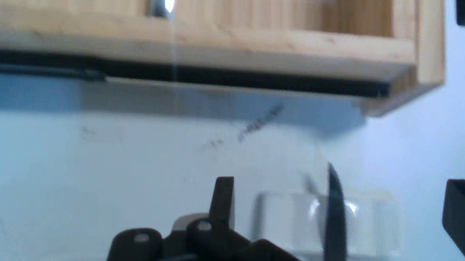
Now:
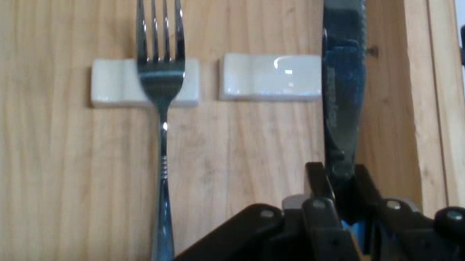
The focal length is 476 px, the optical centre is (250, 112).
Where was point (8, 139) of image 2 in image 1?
out of view
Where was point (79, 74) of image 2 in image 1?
out of view
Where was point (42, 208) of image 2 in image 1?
out of view
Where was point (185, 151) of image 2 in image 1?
out of view
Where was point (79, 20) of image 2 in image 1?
out of view
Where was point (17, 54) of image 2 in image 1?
out of view
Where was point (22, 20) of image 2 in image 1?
out of view
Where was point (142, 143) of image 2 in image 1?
out of view
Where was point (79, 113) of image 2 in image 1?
out of view
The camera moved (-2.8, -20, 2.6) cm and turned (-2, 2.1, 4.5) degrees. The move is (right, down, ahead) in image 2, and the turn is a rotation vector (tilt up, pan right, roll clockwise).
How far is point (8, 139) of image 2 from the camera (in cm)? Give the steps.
Same point in image 1: out of view, so can't triangulate
Depth by eye: about 33.6 cm
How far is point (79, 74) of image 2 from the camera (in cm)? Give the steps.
Same point in image 1: out of view, so can't triangulate
Depth by eye: about 35.1 cm
